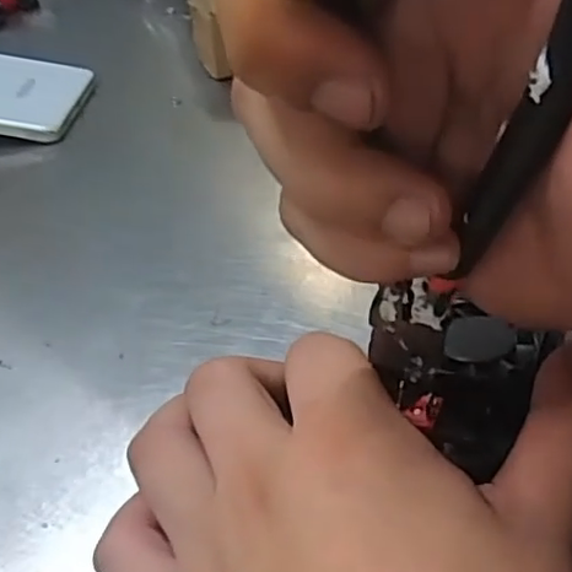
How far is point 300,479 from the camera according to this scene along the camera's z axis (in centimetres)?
16.3

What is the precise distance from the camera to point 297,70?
13.1 centimetres

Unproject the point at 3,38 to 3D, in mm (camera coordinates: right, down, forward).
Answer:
(-200, -174, 563)

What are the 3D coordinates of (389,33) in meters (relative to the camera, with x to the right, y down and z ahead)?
(0.021, -0.049, 0.150)

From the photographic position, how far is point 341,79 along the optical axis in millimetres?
131

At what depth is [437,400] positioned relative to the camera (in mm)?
212

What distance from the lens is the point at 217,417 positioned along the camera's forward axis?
0.655 ft

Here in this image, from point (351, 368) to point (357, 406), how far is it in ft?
0.061

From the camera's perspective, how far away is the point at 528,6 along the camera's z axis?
133mm

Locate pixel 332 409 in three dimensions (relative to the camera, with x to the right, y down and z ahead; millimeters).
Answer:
(11, 30, 178)

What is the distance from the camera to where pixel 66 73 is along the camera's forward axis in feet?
1.519

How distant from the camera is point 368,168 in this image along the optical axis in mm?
142

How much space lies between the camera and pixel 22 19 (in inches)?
22.96

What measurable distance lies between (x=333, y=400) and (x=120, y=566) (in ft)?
0.234
